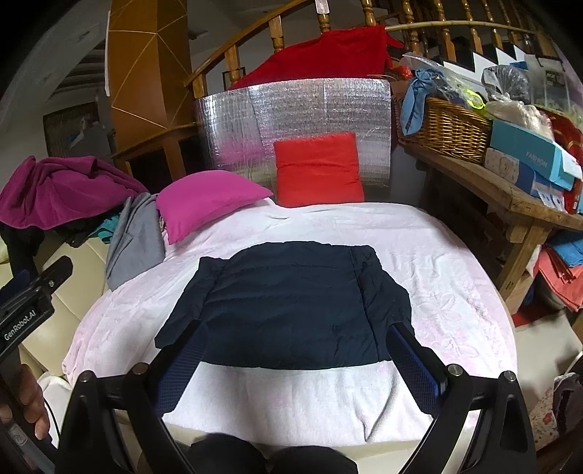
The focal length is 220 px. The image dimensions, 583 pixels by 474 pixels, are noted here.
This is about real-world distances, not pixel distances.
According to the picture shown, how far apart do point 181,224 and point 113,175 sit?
0.518 metres

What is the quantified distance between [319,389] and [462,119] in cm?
88.6

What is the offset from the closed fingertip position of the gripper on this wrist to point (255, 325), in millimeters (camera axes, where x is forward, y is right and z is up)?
(236, -69, -80)

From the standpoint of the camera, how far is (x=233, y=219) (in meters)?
0.774

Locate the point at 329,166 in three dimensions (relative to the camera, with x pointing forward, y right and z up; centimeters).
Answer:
(96.5, 15.8, 41.7)

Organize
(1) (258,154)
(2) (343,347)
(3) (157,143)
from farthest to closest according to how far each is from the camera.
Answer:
(1) (258,154) → (3) (157,143) → (2) (343,347)

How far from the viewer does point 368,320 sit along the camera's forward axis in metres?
0.354

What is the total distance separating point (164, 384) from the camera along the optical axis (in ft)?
0.203

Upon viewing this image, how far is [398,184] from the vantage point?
1.098 metres

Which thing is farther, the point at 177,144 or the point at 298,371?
the point at 177,144

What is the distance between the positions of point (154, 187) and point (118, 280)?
23.58 inches

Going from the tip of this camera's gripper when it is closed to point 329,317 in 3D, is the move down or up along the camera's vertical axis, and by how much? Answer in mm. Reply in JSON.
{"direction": "down", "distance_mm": 65}

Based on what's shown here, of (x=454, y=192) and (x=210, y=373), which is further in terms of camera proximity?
(x=454, y=192)

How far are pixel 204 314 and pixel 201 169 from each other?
3.231ft

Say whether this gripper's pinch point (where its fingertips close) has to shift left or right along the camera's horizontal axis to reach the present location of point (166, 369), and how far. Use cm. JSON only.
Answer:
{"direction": "left", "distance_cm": 5.0}

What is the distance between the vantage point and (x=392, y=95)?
0.696 metres

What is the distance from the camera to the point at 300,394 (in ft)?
1.053

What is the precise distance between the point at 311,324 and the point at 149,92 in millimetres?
1186

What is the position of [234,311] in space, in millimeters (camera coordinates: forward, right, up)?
(396, -113, -101)

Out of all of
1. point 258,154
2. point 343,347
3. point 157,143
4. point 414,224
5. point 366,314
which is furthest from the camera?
point 258,154

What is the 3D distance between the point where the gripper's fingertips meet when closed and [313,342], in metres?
0.227

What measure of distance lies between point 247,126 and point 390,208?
31.39 inches

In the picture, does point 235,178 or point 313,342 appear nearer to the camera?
point 313,342

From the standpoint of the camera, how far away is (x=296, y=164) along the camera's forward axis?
3.258 ft

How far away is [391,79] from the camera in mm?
645

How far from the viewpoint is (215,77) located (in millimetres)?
2747

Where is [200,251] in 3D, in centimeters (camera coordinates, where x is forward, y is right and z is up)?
(72.3, -32.6, 2.0)
